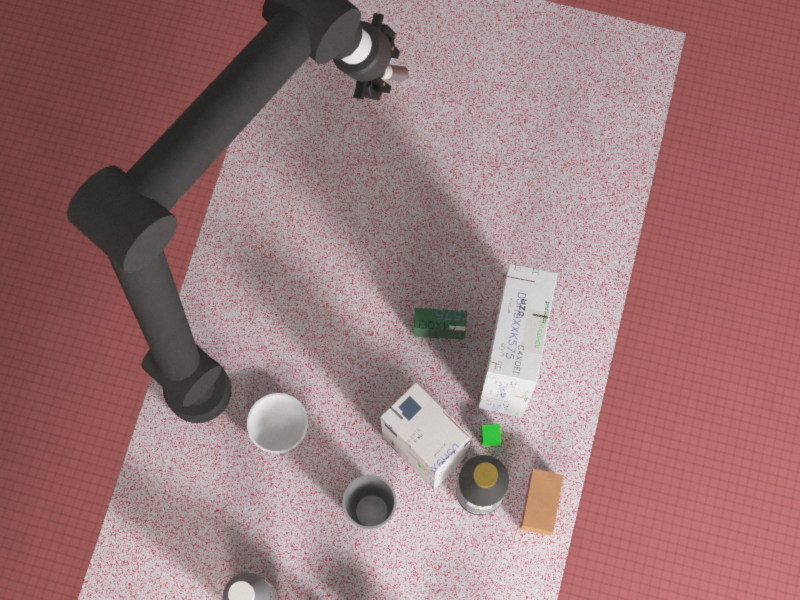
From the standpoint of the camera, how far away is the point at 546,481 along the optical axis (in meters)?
1.67

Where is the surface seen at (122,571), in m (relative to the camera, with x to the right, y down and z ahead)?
(-0.371, 0.363, 1.690)

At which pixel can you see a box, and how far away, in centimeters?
[518, 340], 155.8 centimeters

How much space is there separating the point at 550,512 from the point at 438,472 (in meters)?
0.17

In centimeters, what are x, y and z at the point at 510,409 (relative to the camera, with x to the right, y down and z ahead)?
(15.0, 14.8, 171.4)

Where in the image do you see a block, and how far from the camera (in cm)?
(541,502), 166.6 cm

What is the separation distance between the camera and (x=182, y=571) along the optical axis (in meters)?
1.69

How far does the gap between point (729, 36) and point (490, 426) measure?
4.979 feet

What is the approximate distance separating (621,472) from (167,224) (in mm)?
1617

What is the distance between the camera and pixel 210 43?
2.87 meters

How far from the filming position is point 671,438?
2.60 m

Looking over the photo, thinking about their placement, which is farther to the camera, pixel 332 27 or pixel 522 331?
pixel 522 331

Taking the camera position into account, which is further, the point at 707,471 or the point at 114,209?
the point at 707,471

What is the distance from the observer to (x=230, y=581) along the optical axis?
61.59 inches

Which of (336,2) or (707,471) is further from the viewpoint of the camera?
(707,471)

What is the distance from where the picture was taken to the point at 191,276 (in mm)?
1809

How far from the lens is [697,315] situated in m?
2.68

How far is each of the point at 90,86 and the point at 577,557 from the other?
4.858 feet

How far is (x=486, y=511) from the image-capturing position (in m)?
1.67
